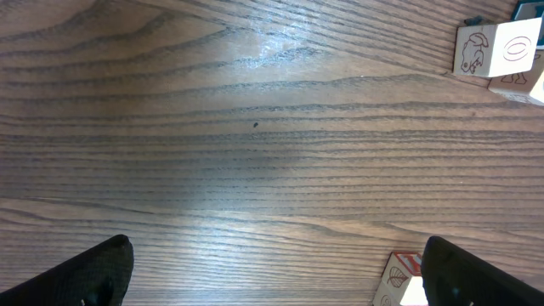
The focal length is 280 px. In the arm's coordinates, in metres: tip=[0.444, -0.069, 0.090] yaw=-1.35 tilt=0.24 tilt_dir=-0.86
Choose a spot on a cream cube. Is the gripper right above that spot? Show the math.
Cream cube: pixel (495, 47)
Going straight down, the gripper lands at: (241, 156)
Offset right in the picture ~ 0.148 m
Offset up in the picture ~ 0.070 m
Picture right, in the arm's axes = (cos(yaw), sin(yaw)) = (cos(-1.35), sin(-1.35)) = (0.219, -0.976)
Picture up, in the arm's axes = (-sin(yaw), cos(yaw)) = (0.976, 0.219)
Move = offset right * picture right + offset up * picture up = 0.148 * (0.219, -0.976) + 0.070 * (0.976, 0.219) = (0.101, -0.129) m
New position = tip + move = (0.444, -0.069) + (0.101, -0.129) = (0.545, -0.198) m
Length of the move = sqrt(0.101**2 + (-0.129)**2) = 0.164 m
Lined up (within 0.02 m)? 0.164 >= 0.02, so no
